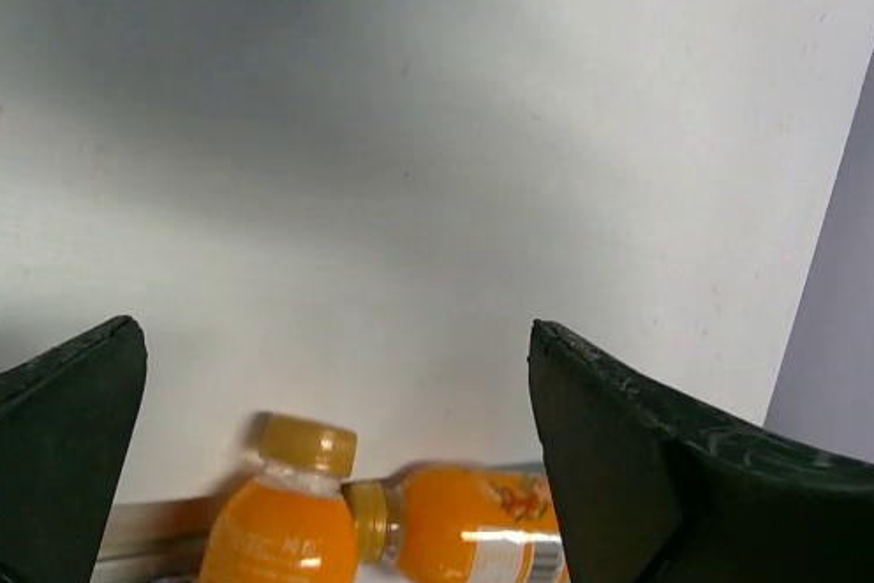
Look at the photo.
gripper lateral delta to the barcode: right 9.9 centimeters
fingertip-to-stubby orange bottle at x=279, y=559 lateral offset: left 2.5 centimeters
the barcode along-axis offset from the fingertips: 1.7 centimeters
